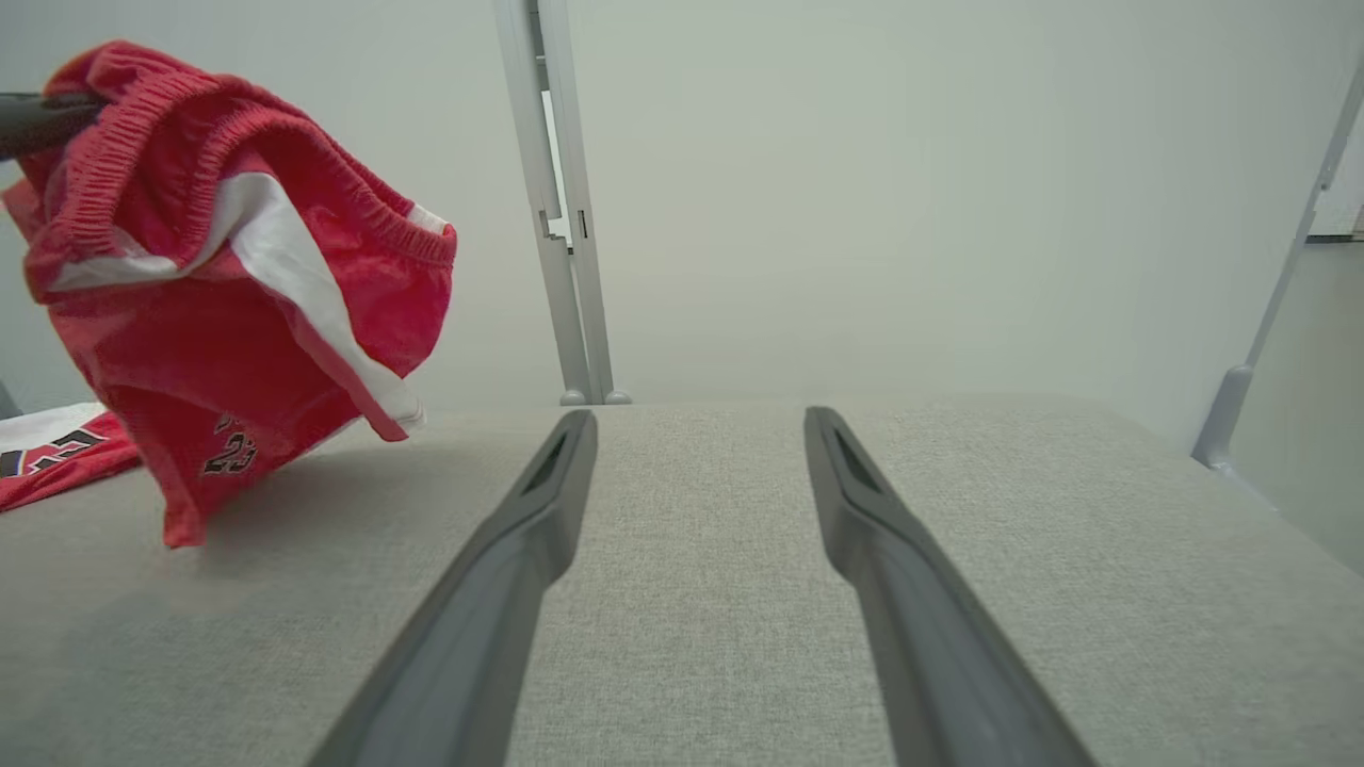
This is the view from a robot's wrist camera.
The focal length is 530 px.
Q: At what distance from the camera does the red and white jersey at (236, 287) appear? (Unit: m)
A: 0.240 m
